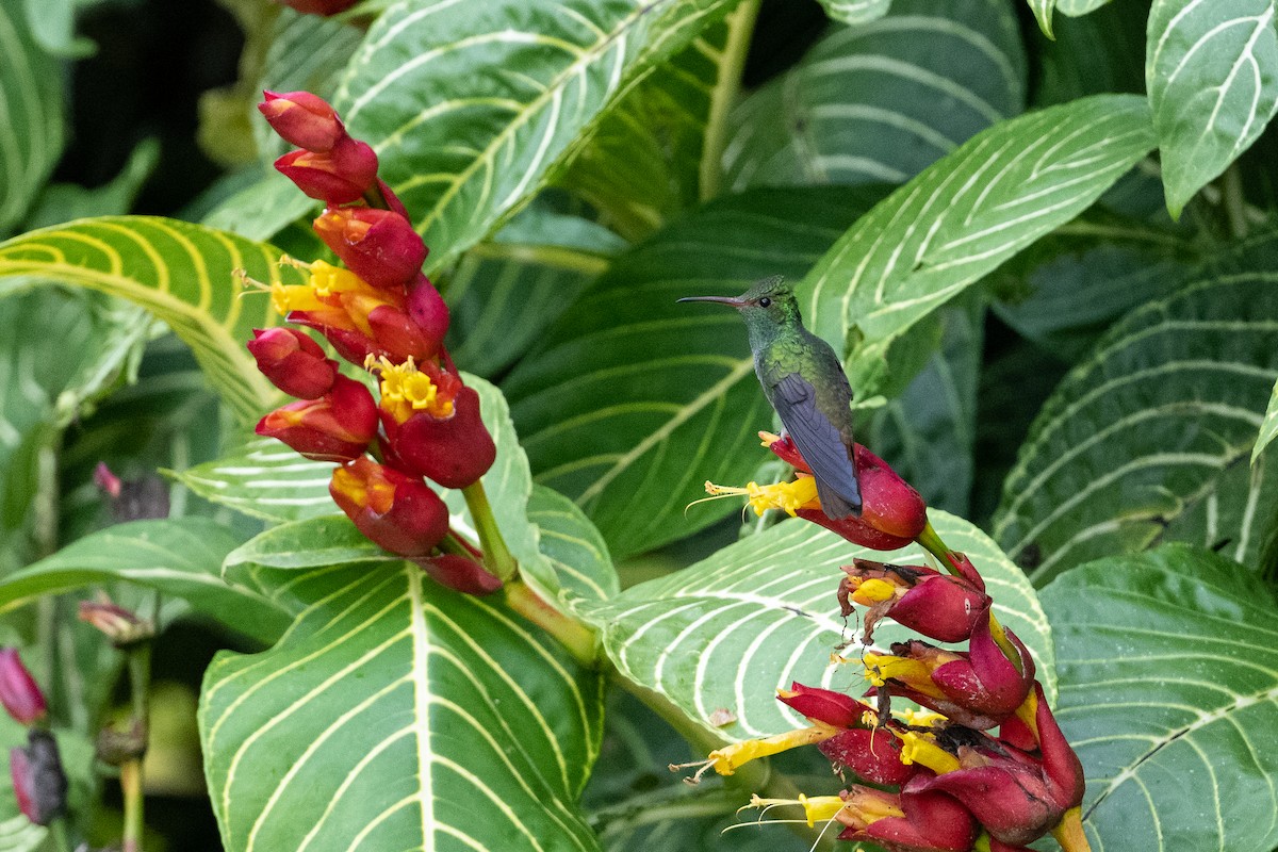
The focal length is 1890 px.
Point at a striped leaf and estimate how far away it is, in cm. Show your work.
Position in the image: (777, 622)
Edge pixels: (605, 649), (1027, 584)
Apparent span = sqrt((1027 - 605)**2 + (649 - 584)**2) = 427 px
Actual span ~ 14.0 cm
Distance = focal length * actual span / apparent span = 1890 * 14.0 / 427 = 62.0 cm
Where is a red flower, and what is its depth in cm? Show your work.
Position in the image: (390, 507)
Edge pixels: (332, 472), (442, 539)
Apparent span = sqrt((442 - 332)**2 + (539 - 472)**2) = 129 px
Actual span ~ 4.4 cm
Distance = focal length * actual span / apparent span = 1890 * 4.4 / 129 = 64.5 cm
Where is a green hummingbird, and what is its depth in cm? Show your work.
Position in the image: (803, 389)
Edge pixels: (756, 281), (858, 513)
Apparent span = sqrt((858 - 756)**2 + (513 - 281)**2) = 253 px
Actual span ~ 7.9 cm
Distance = focal length * actual span / apparent span = 1890 * 7.9 / 253 = 59.0 cm
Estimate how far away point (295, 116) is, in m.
0.601
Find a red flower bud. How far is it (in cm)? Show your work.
Position in the image: (914, 600)
Edge pixels: (838, 584), (983, 613)
Apparent span = sqrt((983 - 838)**2 + (613 - 584)**2) = 148 px
Actual span ~ 4.1 cm
Distance = focal length * actual span / apparent span = 1890 * 4.1 / 148 = 52.4 cm
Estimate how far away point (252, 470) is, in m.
0.768
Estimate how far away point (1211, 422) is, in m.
0.784
